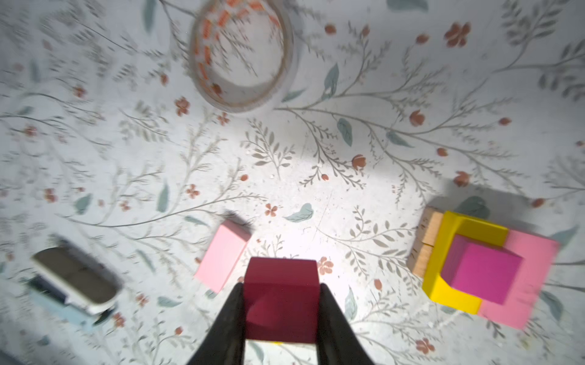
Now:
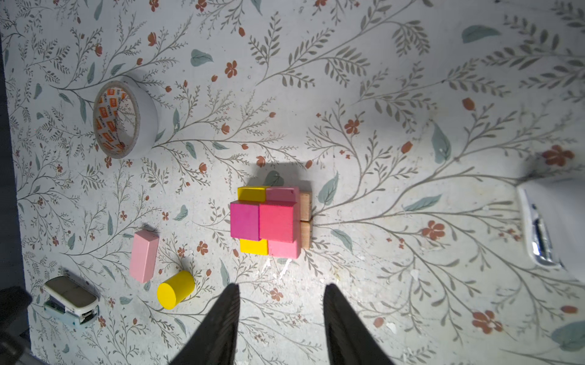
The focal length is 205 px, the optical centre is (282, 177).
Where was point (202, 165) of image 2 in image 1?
[358, 158]
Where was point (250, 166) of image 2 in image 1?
[441, 181]
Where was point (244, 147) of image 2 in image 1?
[441, 153]
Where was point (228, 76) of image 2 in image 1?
[449, 44]
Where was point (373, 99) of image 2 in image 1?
out of view
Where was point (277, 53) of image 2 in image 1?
[546, 36]
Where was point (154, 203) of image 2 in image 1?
[256, 189]
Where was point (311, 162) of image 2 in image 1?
[542, 202]
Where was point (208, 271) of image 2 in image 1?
hidden
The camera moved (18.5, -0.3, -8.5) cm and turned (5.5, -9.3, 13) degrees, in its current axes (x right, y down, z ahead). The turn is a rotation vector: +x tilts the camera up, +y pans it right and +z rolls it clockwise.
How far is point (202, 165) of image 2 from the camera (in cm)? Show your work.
In image 1: (358, 158)
Lens distortion: small
With the camera's turn undone = (358, 158) rotated by (-5.5, 9.3, -13) degrees = (393, 155)
Disparity in x = 393 - 202 = 191 px
Pixels from centre = 393 - 282 = 111 px
Depth = (focal length × move right - pixels from centre × move ahead) / disparity = (205 × 18.5 - 111 × (-8.5)) / 191 = (3792.5 - (-943.5)) / 191 = 4736 / 191 = 24.8 cm
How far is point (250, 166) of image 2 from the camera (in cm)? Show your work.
In image 1: (441, 181)
Lens distortion: small
With the camera's turn undone = (441, 181) rotated by (-5.5, 9.3, -13) degrees = (500, 157)
Disparity in x = 500 - 250 = 250 px
Pixels from centre = 500 - 282 = 218 px
Depth = (focal length × move right - pixels from centre × move ahead) / disparity = (205 × 18.5 - 218 × (-8.5)) / 250 = (3792.5 - (-1853)) / 250 = 5645.5 / 250 = 22.6 cm
